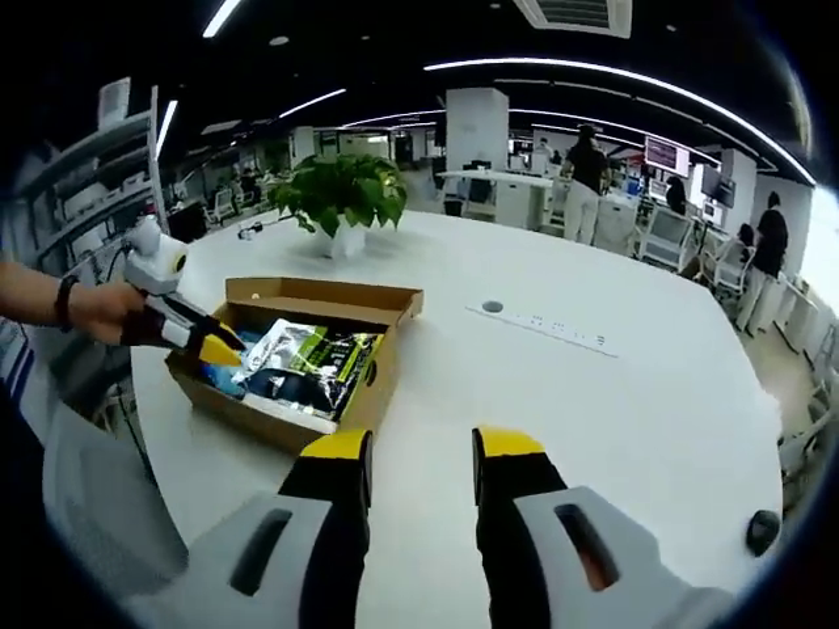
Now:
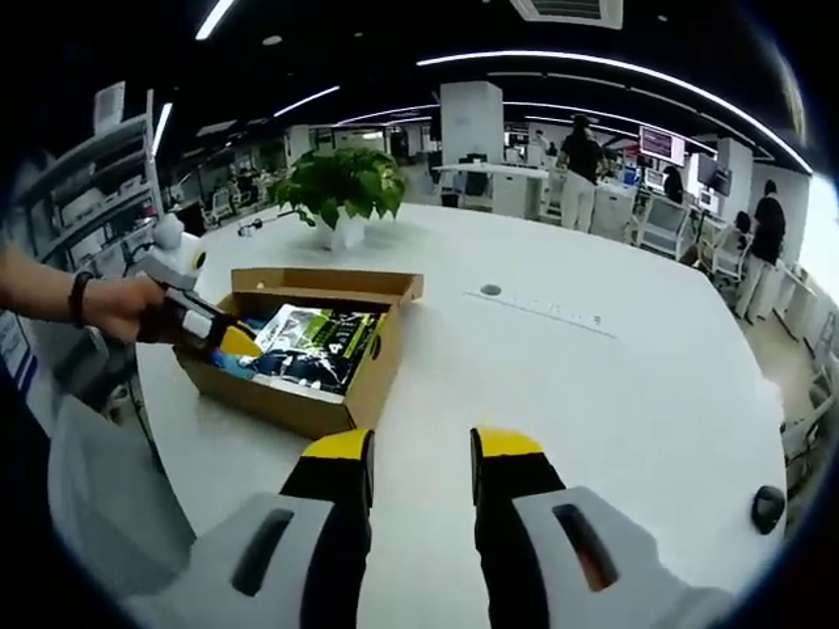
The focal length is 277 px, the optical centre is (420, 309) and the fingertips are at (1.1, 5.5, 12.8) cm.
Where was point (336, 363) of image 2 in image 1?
[330, 386]
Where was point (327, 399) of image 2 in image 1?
[320, 425]
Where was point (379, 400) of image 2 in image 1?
[374, 424]
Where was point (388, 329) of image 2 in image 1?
[385, 351]
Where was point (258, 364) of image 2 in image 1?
[250, 383]
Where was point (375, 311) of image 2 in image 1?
[372, 331]
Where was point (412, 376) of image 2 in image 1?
[409, 396]
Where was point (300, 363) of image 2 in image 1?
[293, 385]
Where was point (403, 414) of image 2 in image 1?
[399, 435]
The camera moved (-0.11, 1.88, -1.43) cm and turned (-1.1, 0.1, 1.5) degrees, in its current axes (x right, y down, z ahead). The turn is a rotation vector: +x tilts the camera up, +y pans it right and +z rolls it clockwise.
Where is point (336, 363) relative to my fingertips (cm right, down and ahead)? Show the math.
Match in image 1: (330, 386)
Lens distortion: too large to triangulate
Estimated depth ≈ 27.5 cm
Right of the camera ≈ -8.8 cm
Down from the camera ≈ 5.6 cm
From the fingertips = (right, down, depth) - fingertips = (-8.8, 5.6, 27.5) - (1.1, 5.5, 12.8) = (-9.9, 0.1, 14.7) cm
Between the fingers? no
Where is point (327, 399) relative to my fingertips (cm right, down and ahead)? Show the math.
Match in image 1: (320, 425)
Lens distortion: too large to triangulate
Estimated depth ≈ 24.1 cm
Right of the camera ≈ -8.8 cm
Down from the camera ≈ 8.4 cm
From the fingertips = (right, down, depth) - fingertips = (-8.8, 8.4, 24.1) - (1.1, 5.5, 12.8) = (-9.9, 2.9, 11.3) cm
Between the fingers? no
